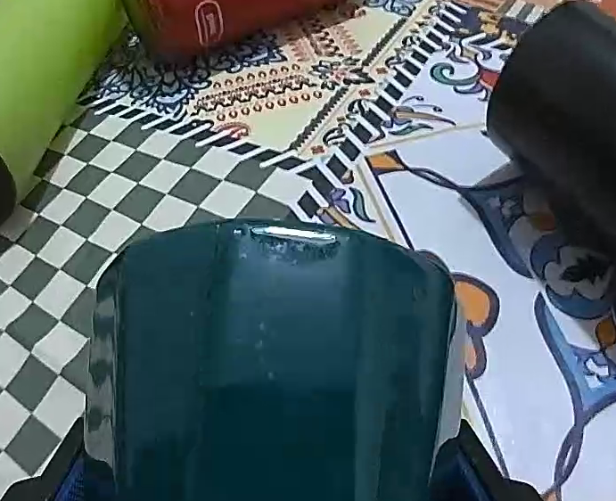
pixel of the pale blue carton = Pale blue carton not found.
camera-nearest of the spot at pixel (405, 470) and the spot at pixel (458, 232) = spot at pixel (405, 470)
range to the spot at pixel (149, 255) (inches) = 3
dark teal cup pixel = (266, 416)
